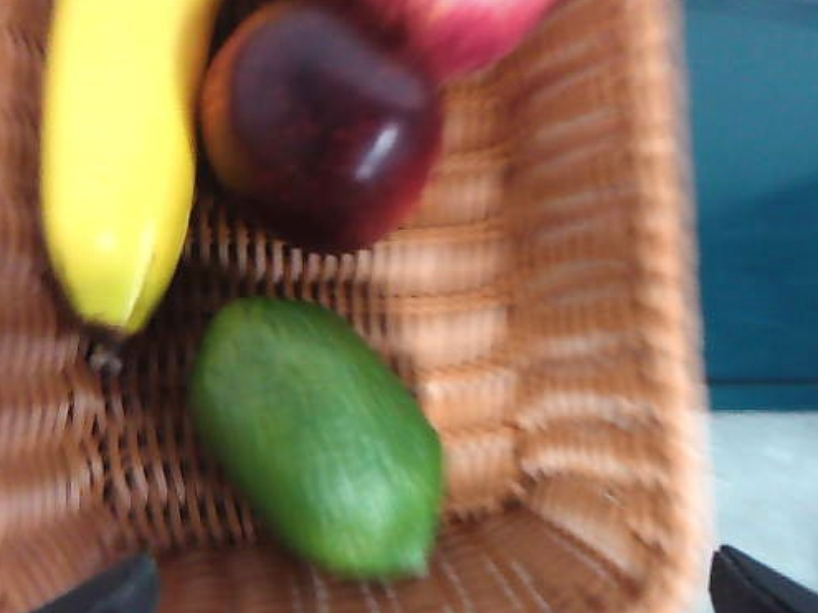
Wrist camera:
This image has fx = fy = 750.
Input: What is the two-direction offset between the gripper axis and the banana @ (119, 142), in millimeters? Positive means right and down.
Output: -82, -63
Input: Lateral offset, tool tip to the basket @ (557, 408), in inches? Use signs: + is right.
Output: +1.5
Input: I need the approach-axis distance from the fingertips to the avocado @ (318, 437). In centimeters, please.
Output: 7.2
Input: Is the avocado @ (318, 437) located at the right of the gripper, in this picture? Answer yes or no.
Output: No
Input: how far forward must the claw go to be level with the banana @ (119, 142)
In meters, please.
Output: 0.097
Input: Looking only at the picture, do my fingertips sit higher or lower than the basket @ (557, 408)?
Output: Lower
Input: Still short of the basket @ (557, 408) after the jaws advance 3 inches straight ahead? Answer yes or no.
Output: Yes
